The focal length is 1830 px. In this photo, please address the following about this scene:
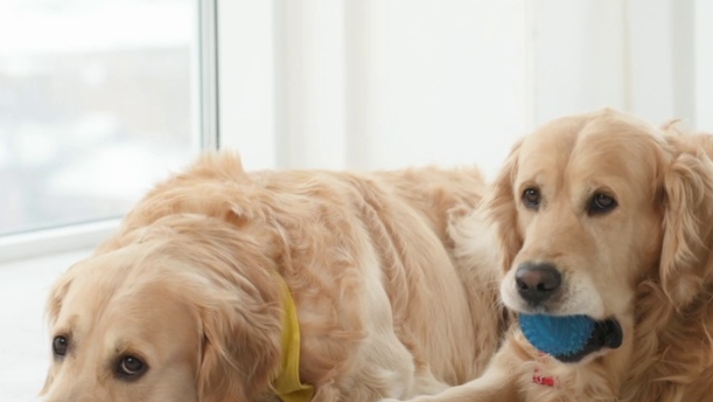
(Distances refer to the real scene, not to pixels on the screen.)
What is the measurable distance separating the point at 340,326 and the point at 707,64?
11.4 ft

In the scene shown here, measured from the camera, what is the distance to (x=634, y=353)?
296 centimetres

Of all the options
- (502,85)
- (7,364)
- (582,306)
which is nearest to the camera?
(582,306)

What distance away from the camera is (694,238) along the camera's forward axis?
9.51 feet

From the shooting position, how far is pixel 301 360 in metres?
3.01

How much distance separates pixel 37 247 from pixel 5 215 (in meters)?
0.15

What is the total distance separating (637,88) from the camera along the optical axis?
5922 millimetres

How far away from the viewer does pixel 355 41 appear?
5985 mm

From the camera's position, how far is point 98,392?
9.18 ft

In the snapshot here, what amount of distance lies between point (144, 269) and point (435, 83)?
303 cm

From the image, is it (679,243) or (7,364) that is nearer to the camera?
(679,243)

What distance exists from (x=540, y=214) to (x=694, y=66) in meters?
3.46

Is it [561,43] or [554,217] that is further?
[561,43]

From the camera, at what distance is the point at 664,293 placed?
291 centimetres

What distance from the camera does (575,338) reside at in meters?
2.89

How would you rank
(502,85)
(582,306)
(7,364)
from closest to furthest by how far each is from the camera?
(582,306) < (7,364) < (502,85)

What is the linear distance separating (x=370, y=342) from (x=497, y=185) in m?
0.34

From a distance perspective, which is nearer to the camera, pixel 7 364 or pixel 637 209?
pixel 637 209

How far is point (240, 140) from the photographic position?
6.11 meters

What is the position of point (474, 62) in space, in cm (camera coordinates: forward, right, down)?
(574, 37, -43)

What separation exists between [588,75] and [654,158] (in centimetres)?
305

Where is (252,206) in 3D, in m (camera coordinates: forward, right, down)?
(3.12, -0.18, 0.01)

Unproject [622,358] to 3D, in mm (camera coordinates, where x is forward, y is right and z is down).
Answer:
(2957, 433, 256)
